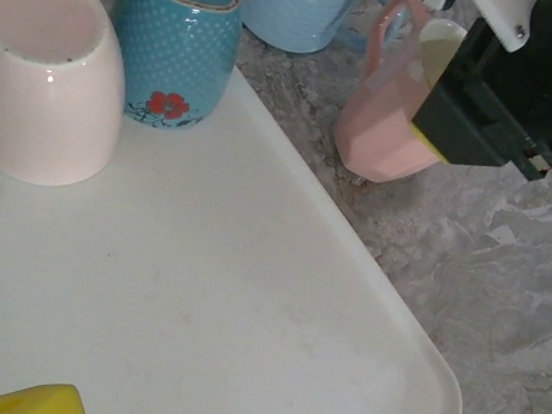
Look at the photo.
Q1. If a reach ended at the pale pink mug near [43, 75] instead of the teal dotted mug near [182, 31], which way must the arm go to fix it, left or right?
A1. right

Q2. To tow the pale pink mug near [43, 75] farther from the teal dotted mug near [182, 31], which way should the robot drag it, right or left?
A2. left

